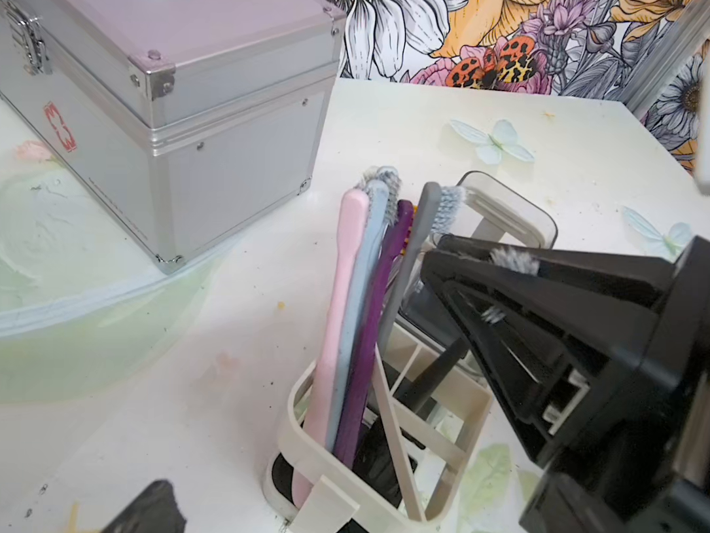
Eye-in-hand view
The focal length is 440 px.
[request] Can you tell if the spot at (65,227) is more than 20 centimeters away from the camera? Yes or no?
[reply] yes
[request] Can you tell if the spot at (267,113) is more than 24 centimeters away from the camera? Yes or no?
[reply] yes
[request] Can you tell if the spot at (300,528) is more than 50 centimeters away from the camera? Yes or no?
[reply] no
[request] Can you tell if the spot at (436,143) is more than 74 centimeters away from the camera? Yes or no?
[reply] no
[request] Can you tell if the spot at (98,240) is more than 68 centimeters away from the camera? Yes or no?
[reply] no
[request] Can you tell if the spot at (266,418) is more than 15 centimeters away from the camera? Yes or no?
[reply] yes
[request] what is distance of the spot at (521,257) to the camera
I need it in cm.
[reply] Depth: 15.7 centimeters.
